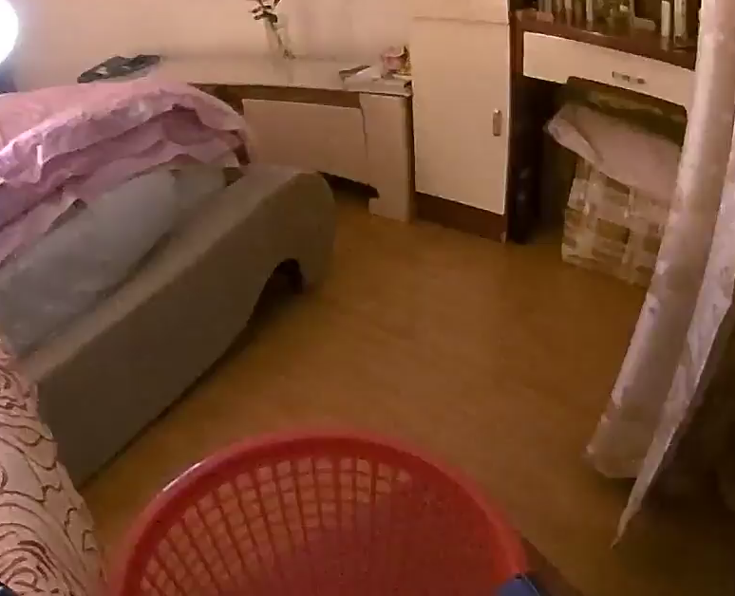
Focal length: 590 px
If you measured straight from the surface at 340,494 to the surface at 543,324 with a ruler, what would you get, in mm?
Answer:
Around 1082 mm.
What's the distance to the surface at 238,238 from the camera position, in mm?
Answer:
Around 1177 mm.
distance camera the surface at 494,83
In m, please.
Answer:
Around 1.384 m.
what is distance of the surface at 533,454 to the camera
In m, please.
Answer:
Around 1.000 m.
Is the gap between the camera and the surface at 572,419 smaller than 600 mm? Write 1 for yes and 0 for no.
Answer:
0
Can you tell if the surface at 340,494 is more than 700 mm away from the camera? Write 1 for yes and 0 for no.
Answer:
0
